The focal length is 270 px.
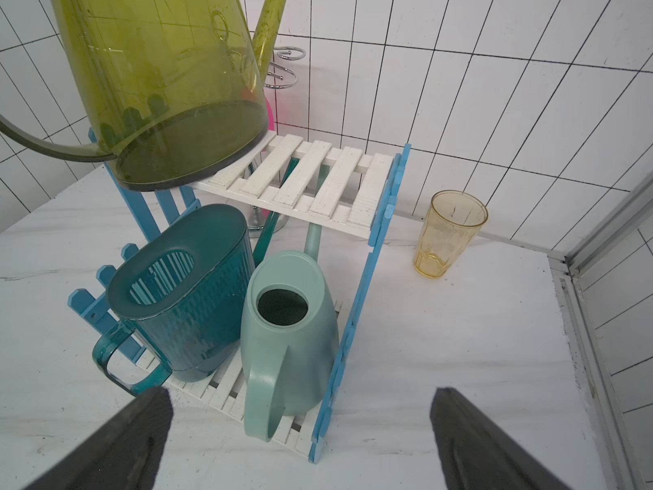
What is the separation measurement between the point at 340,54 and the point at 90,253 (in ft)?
2.018

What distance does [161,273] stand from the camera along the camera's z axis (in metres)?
0.291

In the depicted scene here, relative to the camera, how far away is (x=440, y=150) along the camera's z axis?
1.847ft

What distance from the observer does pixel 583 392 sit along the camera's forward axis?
0.425 metres

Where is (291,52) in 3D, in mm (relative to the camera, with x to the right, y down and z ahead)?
(-70, -351, 533)

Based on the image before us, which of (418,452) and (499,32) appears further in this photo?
(499,32)

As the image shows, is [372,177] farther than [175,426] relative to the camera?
No

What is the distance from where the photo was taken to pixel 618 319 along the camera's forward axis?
49.6cm

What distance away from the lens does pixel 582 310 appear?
21.31 inches

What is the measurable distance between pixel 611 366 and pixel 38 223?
113.4 cm

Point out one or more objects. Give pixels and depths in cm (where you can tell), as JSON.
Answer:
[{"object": "olive-yellow container", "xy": [166, 85]}, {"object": "dark teal container", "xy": [182, 288], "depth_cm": 26.1}, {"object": "mint green container", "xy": [289, 330], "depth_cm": 25.4}, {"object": "yellowish tumbler", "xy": [449, 233], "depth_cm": 45.1}]

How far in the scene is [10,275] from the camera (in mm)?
476

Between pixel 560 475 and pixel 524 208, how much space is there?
0.413 meters

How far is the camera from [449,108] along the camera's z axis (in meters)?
0.510

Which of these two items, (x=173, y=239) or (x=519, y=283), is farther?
(x=519, y=283)

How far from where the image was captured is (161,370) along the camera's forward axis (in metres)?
0.325

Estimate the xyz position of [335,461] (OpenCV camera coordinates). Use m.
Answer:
(0.010, 0.252, 0.344)

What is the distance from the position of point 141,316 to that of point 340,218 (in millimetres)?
199
